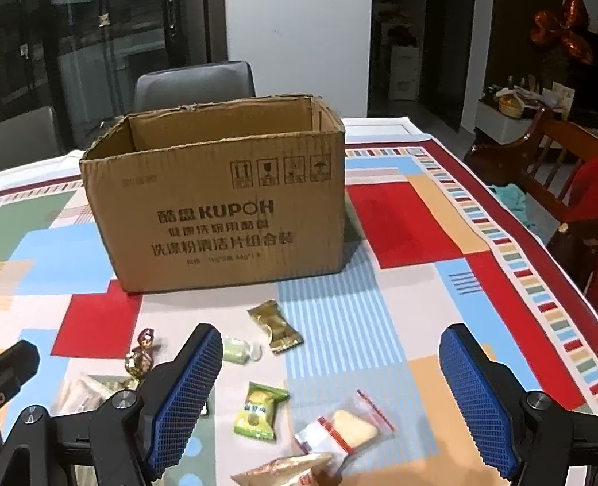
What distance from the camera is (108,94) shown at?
1419 mm

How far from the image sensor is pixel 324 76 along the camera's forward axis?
4.490 feet

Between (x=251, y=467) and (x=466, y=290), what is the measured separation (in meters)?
0.260

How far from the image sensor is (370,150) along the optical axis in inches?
24.04

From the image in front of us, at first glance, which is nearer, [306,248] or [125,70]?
[306,248]

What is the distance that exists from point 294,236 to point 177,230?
0.106 metres

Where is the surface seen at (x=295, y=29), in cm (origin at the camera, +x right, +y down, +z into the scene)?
(-3.0, -85.4, 123.7)

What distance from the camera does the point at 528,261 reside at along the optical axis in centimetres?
35.1

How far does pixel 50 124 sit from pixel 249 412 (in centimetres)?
95.7

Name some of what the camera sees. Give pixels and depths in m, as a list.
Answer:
- cardboard box [223, 203]: 0.291 m

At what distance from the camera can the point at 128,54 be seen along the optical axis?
131.5cm

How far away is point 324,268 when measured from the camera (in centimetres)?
34.9

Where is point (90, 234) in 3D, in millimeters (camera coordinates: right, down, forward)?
(-295, -10, 438)

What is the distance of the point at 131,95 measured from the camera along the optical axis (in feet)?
4.706

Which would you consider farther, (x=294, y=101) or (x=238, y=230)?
(x=294, y=101)

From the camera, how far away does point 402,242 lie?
0.395 m

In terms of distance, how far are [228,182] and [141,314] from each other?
16.3 centimetres

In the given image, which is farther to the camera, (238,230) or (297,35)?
(297,35)
